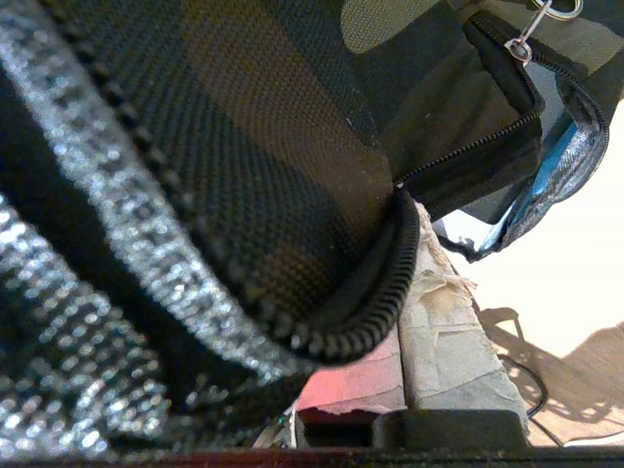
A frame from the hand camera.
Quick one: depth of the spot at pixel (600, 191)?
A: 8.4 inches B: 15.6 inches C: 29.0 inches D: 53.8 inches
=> B
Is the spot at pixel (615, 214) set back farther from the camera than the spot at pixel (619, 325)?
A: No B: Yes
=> A
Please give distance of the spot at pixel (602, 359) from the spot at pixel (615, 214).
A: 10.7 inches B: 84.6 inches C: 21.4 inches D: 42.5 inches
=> A
